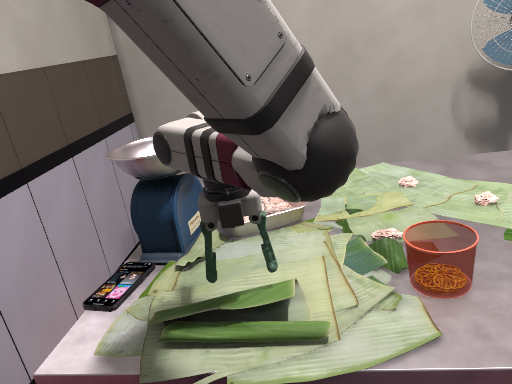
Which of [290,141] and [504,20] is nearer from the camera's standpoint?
[290,141]

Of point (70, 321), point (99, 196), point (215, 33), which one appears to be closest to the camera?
point (215, 33)

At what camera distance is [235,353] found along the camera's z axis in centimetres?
58.2

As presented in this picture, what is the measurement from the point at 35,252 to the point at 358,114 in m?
1.786

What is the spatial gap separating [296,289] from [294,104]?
436mm

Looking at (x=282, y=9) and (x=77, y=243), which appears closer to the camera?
(x=77, y=243)

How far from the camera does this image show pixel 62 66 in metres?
1.950

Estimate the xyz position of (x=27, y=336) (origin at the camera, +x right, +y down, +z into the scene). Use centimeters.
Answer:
(-83.4, 52.7, 154.8)

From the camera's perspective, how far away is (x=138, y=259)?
89.5 centimetres

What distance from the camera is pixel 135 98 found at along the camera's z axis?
2.600 metres

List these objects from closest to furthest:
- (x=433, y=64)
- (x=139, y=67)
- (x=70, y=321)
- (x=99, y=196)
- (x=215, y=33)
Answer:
(x=215, y=33), (x=70, y=321), (x=99, y=196), (x=433, y=64), (x=139, y=67)

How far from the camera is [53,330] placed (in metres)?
1.692

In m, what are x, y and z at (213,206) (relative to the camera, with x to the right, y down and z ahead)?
(-0.059, 0.020, 0.585)

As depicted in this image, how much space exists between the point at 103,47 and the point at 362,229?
6.714 feet

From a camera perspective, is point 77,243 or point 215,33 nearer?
point 215,33

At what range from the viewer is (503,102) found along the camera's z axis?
2307 mm

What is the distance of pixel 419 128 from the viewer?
2422 mm

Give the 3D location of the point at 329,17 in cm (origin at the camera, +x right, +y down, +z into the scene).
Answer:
(39.4, -93.6, 227.5)

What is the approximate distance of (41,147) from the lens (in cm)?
174.1

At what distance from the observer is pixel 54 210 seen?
178.0 centimetres

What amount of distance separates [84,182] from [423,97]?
184.4cm

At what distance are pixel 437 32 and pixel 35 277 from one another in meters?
2.225

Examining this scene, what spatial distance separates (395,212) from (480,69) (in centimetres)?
177.4
